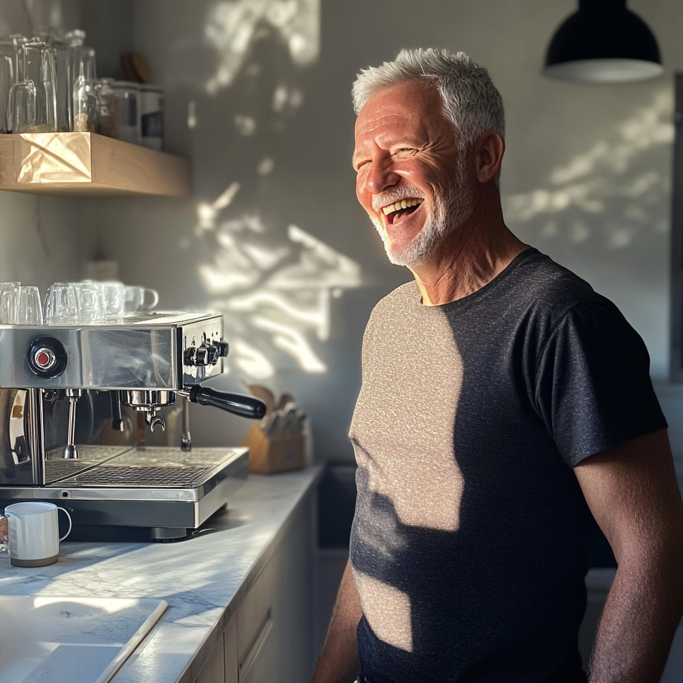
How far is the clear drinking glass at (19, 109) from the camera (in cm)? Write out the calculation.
Edges: (22, 80), (20, 133)
True size ~ 11.5 cm
Apparent size = sqrt((22 - 20)**2 + (133 - 80)**2) = 53 px
Focal length ~ 830 px
Distance from the camera = focal length * true size / apparent size = 830 * 11.5 / 53 = 180.1 cm
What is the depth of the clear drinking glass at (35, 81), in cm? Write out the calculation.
Edges: (31, 41), (31, 132)
True size ~ 20.2 cm
Apparent size = 132 - 41 = 91 px
Distance from the camera = focal length * true size / apparent size = 830 * 20.2 / 91 = 184.2 cm
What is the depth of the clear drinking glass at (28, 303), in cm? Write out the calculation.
Edges: (29, 286), (29, 324)
True size ~ 7.9 cm
Apparent size = 324 - 286 = 38 px
Distance from the camera = focal length * true size / apparent size = 830 * 7.9 / 38 = 172.6 cm
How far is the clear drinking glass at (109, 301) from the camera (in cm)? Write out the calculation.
Edges: (110, 281), (114, 321)
True size ~ 9.2 cm
Apparent size = sqrt((114 - 110)**2 + (321 - 281)**2) = 40 px
Distance from the camera = focal length * true size / apparent size = 830 * 9.2 / 40 = 190.9 cm
